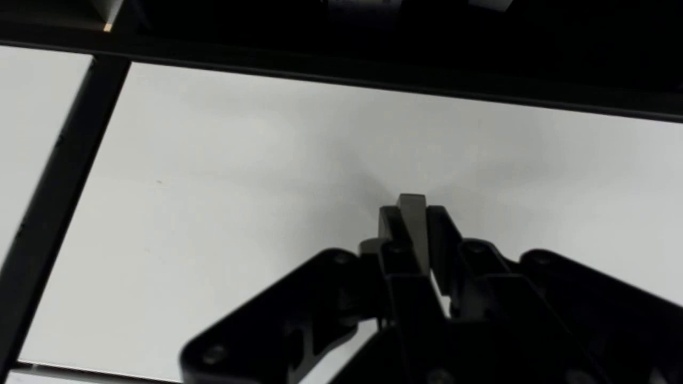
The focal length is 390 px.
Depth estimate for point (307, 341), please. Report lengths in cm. 10.4
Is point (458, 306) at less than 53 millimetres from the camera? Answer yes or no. No.
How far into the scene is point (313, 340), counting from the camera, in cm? 11.0
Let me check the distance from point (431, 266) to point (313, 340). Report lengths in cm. 6.7
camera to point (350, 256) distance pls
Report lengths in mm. 120
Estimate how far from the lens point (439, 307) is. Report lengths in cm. 9.2
